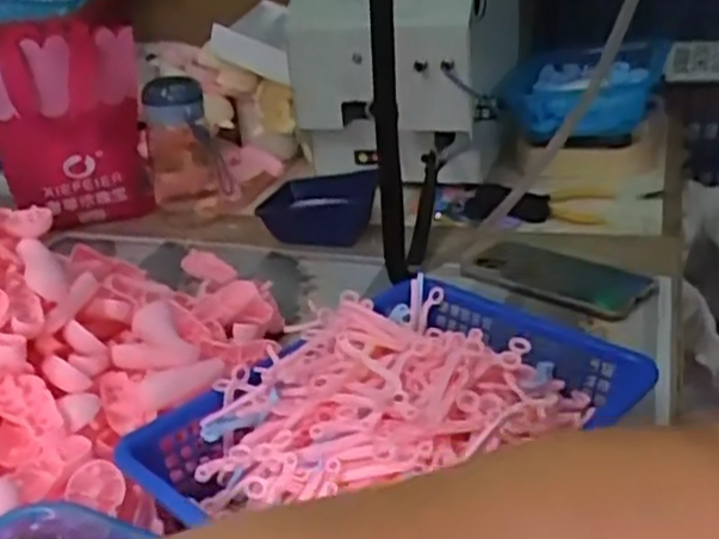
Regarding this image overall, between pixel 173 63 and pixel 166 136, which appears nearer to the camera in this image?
pixel 166 136

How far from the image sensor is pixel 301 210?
86.9 centimetres

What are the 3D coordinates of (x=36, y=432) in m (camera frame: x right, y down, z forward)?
(-0.203, 0.102, 0.515)

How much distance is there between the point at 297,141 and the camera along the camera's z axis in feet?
3.366

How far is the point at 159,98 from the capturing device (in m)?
0.891

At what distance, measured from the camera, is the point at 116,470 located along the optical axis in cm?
48.5

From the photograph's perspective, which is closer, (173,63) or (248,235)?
(248,235)

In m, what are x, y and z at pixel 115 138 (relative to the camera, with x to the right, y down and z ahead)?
(-0.279, -0.149, 0.941)

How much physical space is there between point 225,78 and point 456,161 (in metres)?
0.297

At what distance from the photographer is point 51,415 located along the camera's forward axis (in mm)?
520

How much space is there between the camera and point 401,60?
0.857 m

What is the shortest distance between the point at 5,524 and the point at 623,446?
34.2 centimetres

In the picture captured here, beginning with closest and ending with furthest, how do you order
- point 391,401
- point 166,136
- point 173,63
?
1. point 391,401
2. point 166,136
3. point 173,63

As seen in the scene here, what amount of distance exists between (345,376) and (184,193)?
51.2 cm

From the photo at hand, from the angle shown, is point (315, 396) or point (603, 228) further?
point (603, 228)

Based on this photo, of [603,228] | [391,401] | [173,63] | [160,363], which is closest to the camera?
[391,401]

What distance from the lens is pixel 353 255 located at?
0.843m

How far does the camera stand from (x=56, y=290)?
59.1cm

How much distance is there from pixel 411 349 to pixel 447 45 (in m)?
0.448

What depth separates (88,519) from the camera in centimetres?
45.3

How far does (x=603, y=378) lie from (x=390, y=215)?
22.2 centimetres

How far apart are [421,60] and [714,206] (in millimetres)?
591

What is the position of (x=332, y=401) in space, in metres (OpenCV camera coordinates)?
(-0.017, 0.080, 0.503)
